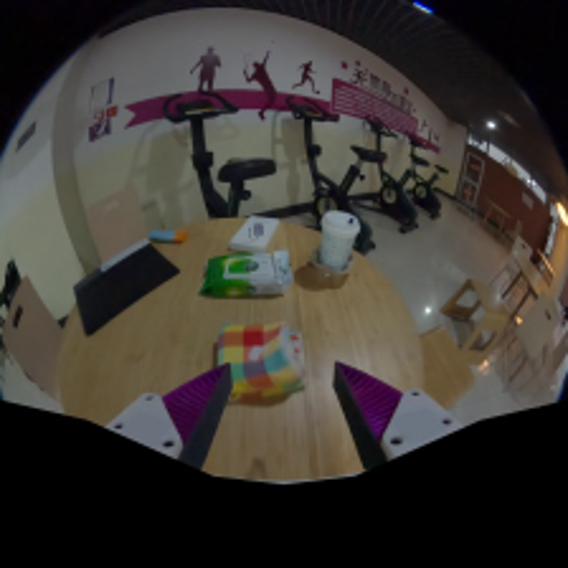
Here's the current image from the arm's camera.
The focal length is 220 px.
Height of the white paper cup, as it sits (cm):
15.5
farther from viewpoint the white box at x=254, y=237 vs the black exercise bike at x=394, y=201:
black exercise bike
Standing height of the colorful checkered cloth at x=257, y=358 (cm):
6.9
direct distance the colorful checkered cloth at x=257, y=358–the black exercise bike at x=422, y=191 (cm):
441.9
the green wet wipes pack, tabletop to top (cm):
4.8
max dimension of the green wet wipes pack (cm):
20.4
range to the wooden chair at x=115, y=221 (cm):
101.2
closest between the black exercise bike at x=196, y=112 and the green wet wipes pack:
green wet wipes pack
